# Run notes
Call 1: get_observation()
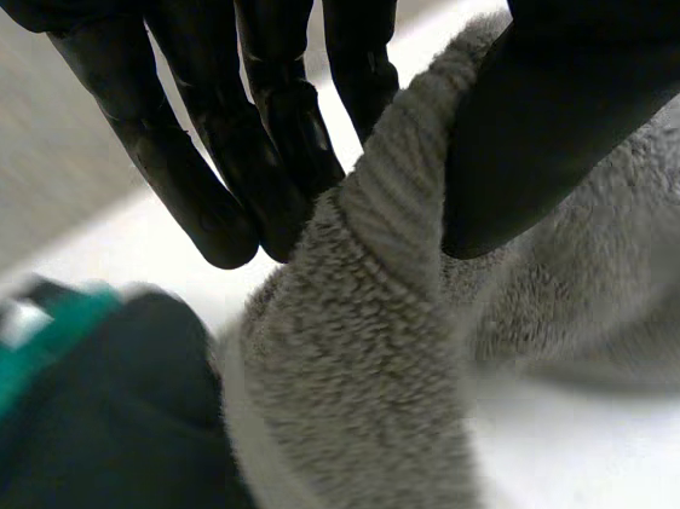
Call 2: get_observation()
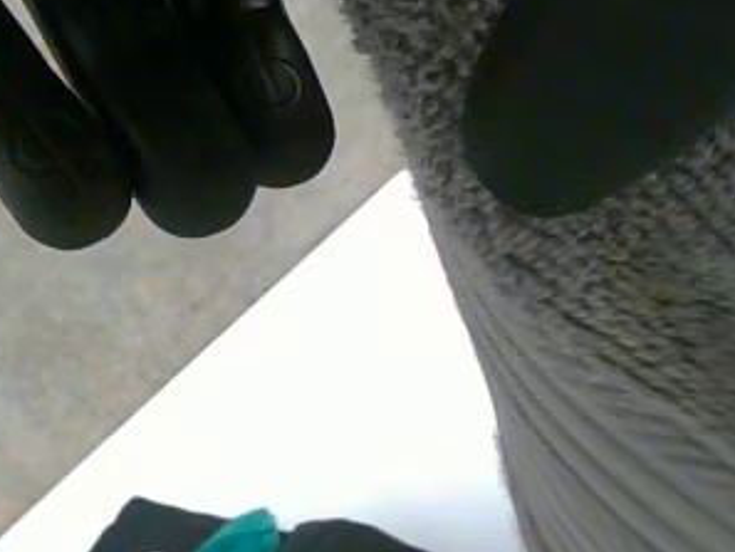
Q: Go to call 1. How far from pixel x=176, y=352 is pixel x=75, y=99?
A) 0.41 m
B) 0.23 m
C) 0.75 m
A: A) 0.41 m
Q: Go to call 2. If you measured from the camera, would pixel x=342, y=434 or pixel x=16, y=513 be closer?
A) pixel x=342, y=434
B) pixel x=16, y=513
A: A) pixel x=342, y=434
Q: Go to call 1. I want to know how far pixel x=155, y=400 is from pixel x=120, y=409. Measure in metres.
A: 0.02 m
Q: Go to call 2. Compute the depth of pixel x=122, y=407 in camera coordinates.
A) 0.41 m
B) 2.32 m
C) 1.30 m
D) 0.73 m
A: D) 0.73 m
